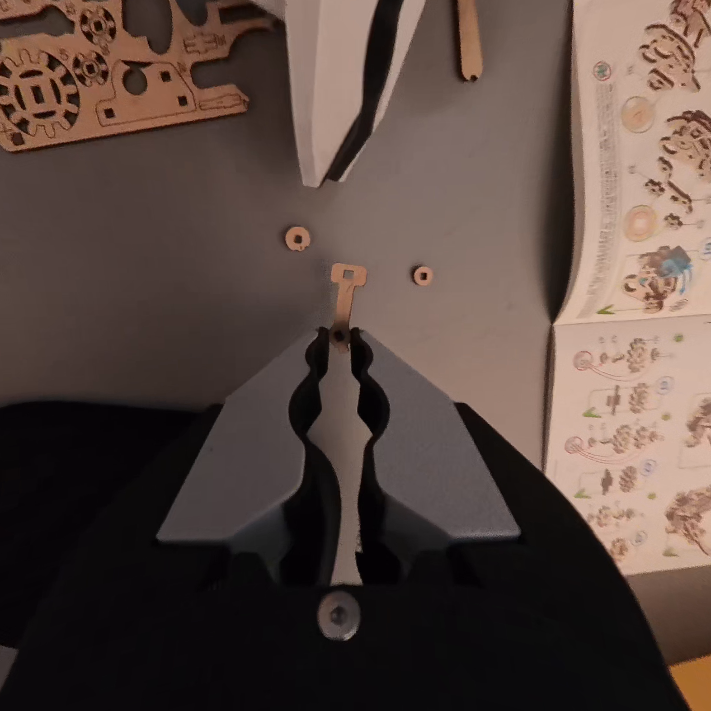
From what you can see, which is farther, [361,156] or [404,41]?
[361,156]

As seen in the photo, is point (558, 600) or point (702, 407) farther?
point (702, 407)

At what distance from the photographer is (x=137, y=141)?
14.9 cm

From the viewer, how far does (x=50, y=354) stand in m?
0.161

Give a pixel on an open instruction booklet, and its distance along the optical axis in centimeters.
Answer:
(672, 256), 16.9 centimeters

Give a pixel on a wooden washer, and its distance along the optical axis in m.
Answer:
[298, 239], 0.164 m

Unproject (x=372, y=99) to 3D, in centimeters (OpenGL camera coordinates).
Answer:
(0.5, 8.4, -12.2)

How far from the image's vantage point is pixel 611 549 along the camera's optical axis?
0.707 ft

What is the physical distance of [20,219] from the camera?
149mm

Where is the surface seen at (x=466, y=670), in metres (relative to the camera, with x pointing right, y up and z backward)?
(0.014, -0.039, -0.045)

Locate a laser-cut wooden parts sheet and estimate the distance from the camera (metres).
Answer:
[66, 35], 0.136 metres

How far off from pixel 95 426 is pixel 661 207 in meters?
0.264

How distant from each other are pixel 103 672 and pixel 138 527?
0.077 feet

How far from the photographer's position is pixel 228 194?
0.514 ft

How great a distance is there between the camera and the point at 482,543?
6.3 centimetres

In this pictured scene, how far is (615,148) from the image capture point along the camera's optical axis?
159 mm

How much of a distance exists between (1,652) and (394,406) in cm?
26.1

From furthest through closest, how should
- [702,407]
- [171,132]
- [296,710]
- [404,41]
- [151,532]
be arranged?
1. [702,407]
2. [171,132]
3. [404,41]
4. [151,532]
5. [296,710]

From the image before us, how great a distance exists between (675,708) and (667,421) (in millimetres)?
202

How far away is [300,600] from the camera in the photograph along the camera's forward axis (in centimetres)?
5.1
